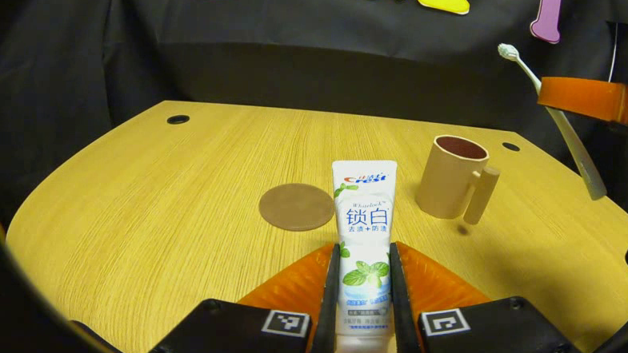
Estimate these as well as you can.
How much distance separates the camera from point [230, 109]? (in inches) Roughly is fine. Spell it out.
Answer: Twenty-three inches
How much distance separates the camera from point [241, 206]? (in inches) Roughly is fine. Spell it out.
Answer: Twelve inches
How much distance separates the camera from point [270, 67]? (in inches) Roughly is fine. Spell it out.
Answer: Twenty-one inches
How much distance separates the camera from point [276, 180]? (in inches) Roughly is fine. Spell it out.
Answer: Fourteen inches
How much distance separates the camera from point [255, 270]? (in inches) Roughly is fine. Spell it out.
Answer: Nine inches
